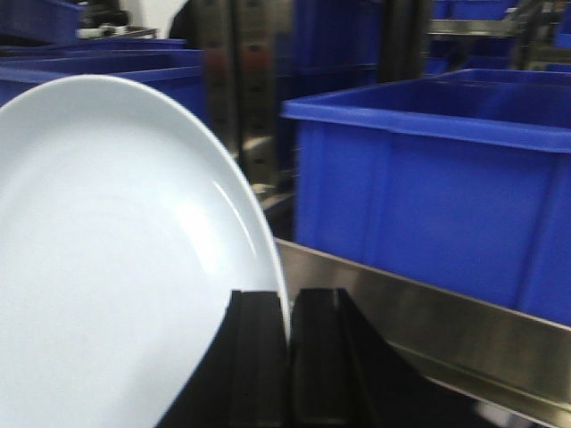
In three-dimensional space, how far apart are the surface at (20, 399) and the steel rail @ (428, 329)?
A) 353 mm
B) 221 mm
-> A) 353 mm
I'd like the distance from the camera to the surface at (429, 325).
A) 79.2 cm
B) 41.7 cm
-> B) 41.7 cm
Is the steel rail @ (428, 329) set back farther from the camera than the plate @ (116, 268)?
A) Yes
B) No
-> A) Yes
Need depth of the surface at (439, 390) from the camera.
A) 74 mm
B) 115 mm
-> A) 74 mm
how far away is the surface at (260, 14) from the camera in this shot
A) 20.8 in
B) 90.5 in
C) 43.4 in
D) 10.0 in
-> A) 20.8 in
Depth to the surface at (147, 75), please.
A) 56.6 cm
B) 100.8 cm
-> A) 56.6 cm
